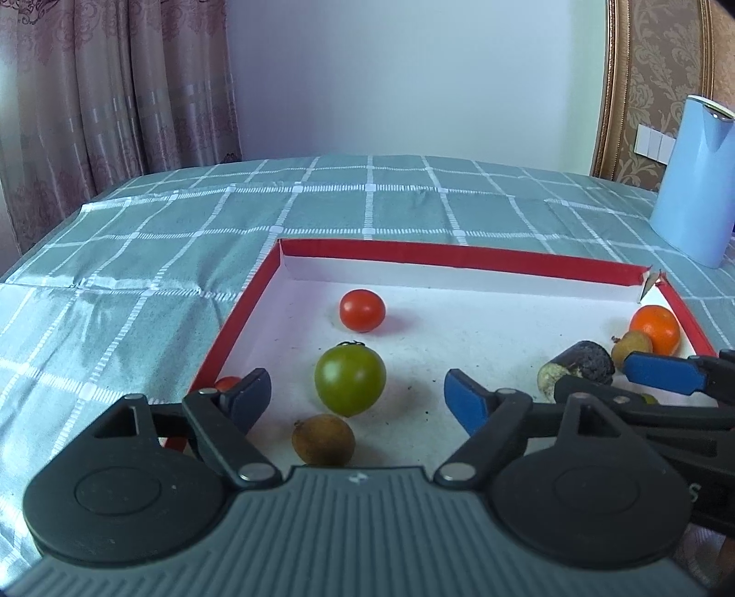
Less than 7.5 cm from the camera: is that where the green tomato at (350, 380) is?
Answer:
No
